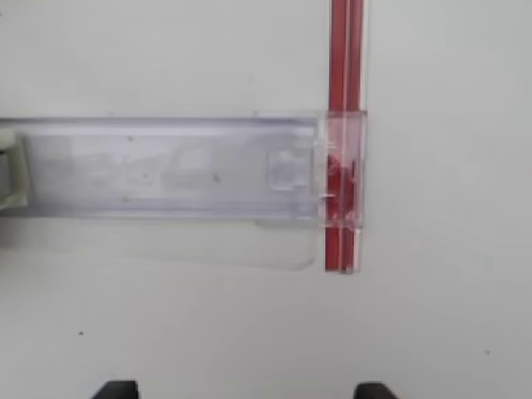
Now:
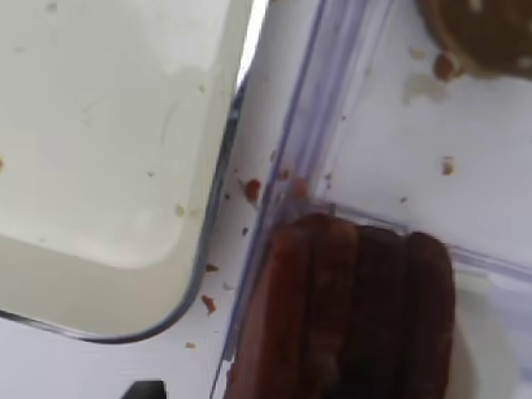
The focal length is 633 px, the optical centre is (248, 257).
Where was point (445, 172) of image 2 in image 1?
out of view
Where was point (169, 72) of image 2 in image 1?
out of view
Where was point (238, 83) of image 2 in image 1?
out of view
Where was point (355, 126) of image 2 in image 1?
out of view
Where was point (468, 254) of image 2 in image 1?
[3, 120]
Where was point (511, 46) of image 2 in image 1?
out of view
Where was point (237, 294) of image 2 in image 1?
out of view
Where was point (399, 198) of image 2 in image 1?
out of view
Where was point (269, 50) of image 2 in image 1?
out of view
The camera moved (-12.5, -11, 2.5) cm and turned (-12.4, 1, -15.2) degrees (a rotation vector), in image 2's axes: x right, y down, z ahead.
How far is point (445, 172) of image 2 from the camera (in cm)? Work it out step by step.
Match in image 1: out of view, so can't triangulate
Depth ~ 16.4 cm
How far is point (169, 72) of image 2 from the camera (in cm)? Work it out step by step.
Match in image 1: out of view, so can't triangulate
Depth ~ 16.3 cm
